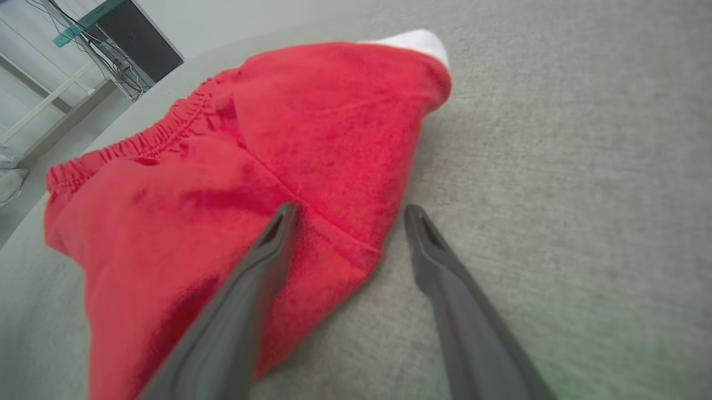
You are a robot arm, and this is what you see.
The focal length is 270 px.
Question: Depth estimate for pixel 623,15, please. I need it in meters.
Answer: 0.143 meters

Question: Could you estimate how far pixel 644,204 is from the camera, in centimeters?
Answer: 8.5 centimeters

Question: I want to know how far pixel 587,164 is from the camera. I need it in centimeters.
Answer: 10.0 centimeters

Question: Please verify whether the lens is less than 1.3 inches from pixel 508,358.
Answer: No

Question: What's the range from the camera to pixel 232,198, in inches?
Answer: 4.3 inches

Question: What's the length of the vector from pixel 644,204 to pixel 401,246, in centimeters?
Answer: 8.1 centimeters

